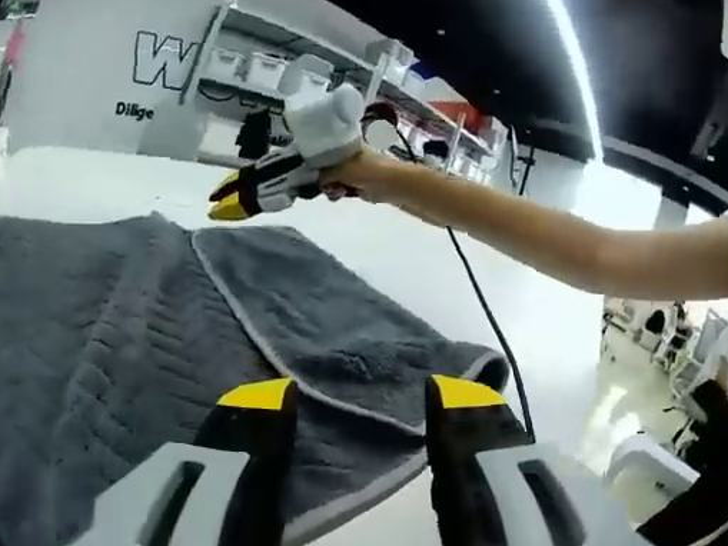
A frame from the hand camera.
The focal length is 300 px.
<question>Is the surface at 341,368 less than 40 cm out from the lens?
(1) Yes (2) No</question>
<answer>(1)</answer>
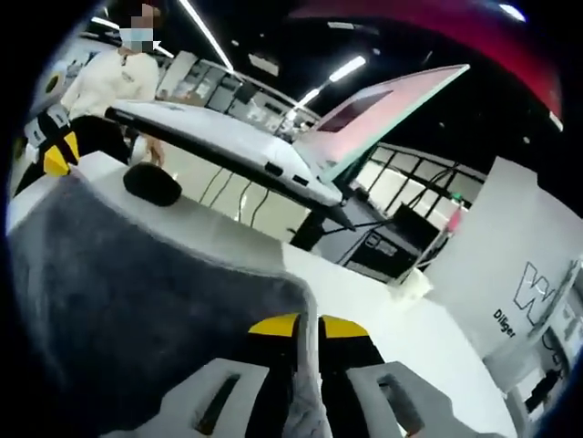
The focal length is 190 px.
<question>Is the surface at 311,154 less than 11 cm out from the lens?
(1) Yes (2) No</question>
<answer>(2)</answer>
